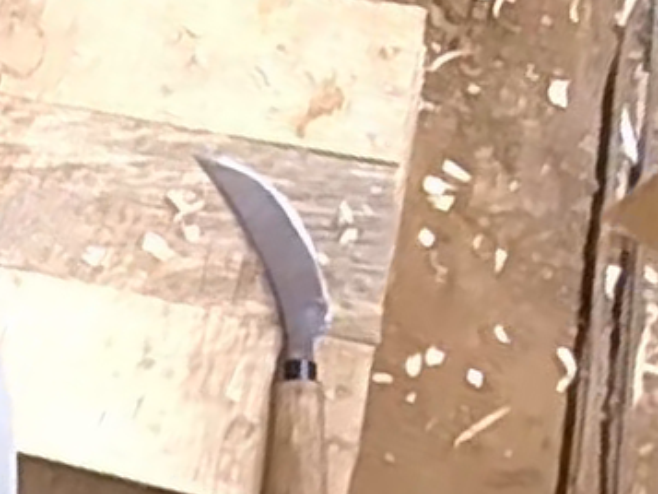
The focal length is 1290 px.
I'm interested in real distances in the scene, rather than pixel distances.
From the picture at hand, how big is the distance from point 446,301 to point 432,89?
0.133 m

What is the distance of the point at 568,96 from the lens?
0.863 meters

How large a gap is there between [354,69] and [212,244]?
0.391 feet

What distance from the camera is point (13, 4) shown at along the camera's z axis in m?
0.681

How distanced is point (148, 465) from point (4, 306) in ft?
0.347

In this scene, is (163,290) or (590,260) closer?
(163,290)

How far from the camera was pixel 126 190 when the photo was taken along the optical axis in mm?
657

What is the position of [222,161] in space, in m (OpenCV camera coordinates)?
(-0.055, -0.044, 0.665)

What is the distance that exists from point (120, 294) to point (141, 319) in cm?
1.7

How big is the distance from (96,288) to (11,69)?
12.9 centimetres

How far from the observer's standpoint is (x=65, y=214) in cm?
65.5

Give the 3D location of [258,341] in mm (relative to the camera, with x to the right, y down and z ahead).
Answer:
(-35, 46, 643)

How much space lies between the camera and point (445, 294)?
79.3 cm

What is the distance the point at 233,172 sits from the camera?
664 mm

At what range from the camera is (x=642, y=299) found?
2.804 feet

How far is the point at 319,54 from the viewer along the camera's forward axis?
0.682 m

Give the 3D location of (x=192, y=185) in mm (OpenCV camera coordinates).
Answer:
(-70, -31, 660)

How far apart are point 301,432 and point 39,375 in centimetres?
13.2

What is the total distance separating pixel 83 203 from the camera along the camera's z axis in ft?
2.151

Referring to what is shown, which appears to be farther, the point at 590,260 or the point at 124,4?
the point at 590,260
